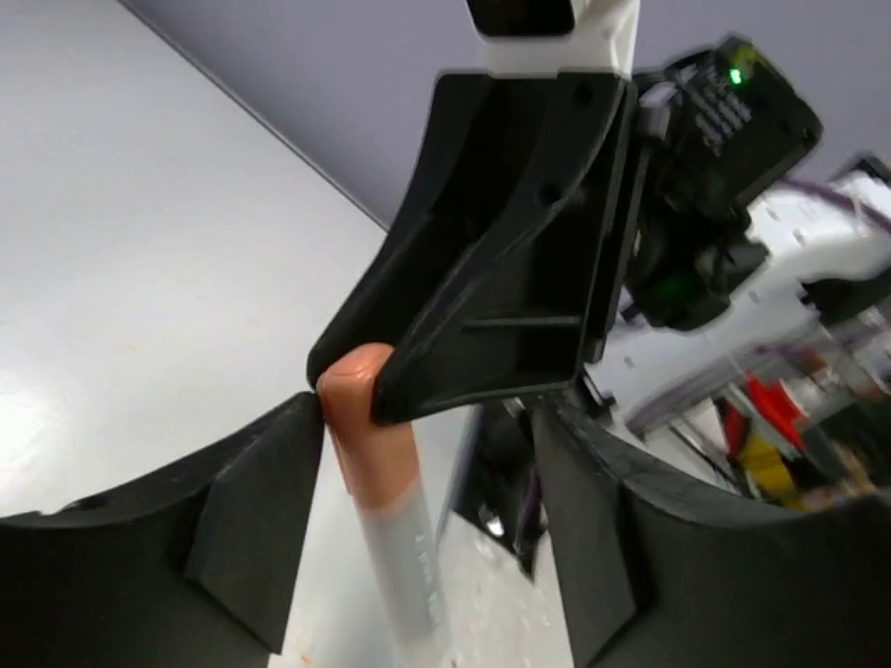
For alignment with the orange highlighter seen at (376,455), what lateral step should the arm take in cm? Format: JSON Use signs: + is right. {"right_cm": -1.4}
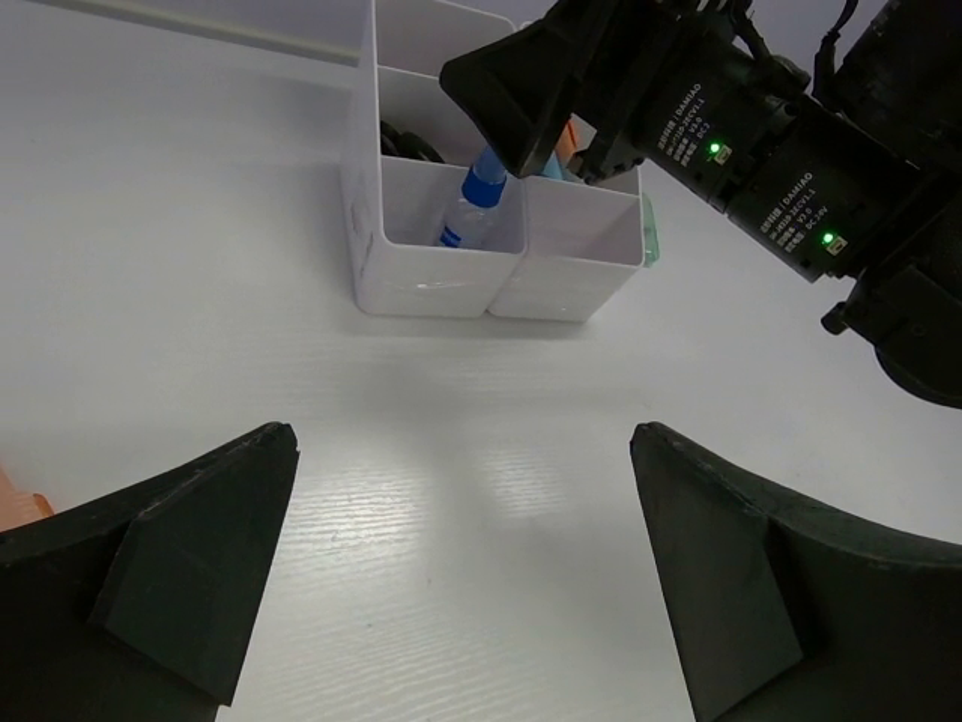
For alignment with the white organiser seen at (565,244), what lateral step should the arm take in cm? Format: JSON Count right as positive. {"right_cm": 6.6}
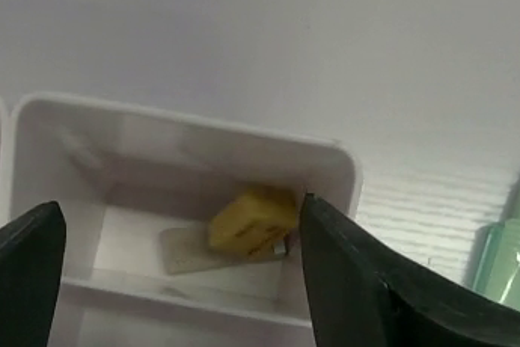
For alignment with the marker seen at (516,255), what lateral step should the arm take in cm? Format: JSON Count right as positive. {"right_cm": 14.6}
